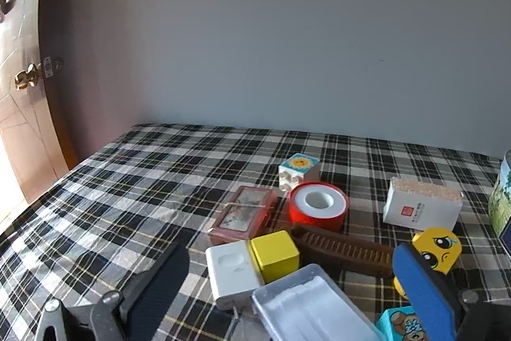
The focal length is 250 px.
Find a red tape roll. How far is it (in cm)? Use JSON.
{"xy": [317, 207], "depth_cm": 22.6}
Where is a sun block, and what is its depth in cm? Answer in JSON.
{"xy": [300, 171], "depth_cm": 25.6}
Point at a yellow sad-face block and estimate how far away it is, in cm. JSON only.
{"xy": [438, 247], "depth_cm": 16.0}
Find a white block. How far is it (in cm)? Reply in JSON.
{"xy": [233, 272], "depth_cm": 16.0}
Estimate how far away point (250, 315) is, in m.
0.151
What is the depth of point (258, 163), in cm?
33.2
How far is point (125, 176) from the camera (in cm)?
30.0
